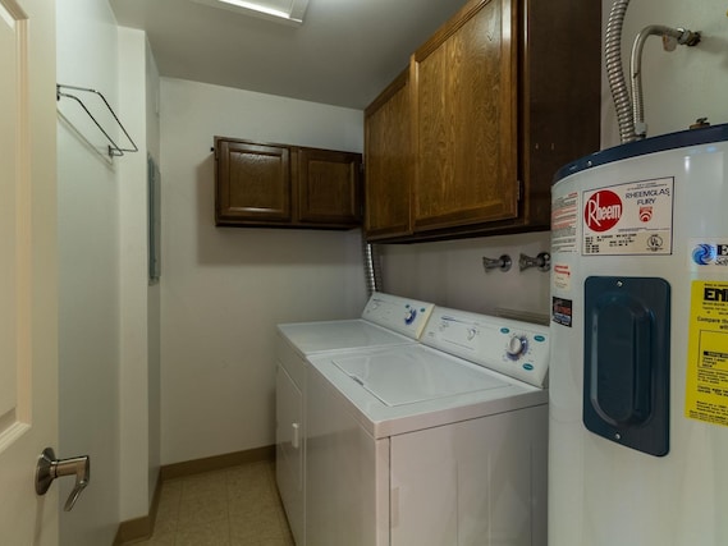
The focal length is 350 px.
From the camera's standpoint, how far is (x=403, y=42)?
191 cm

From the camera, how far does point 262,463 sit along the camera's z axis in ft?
8.28

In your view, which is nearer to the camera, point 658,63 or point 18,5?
point 18,5

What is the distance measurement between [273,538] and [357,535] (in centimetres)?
121

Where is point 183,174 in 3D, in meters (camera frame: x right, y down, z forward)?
(-1.21, -0.66, 2.36)

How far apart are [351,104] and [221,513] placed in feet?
9.44

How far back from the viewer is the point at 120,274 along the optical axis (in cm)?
182

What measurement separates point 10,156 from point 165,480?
246 centimetres

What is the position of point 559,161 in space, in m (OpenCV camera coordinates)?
(0.64, -0.36, 1.11)

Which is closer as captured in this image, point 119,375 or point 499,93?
point 499,93

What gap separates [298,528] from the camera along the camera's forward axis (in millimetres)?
1634

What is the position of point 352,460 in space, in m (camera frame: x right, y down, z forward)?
(-0.03, 0.54, 1.00)

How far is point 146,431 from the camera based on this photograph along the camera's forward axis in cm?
188

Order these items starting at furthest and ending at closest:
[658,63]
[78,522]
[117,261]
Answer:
[117,261] → [78,522] → [658,63]

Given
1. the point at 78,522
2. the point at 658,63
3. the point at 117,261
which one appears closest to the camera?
the point at 658,63

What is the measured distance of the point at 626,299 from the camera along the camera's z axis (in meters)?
0.60

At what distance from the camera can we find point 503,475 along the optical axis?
39.8 inches

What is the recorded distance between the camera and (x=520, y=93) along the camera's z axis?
1083mm

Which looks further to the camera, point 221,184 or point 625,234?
point 221,184

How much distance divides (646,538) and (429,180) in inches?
51.4

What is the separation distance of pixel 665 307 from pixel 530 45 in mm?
913

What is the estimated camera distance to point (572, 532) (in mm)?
734

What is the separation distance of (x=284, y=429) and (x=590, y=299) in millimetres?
1703
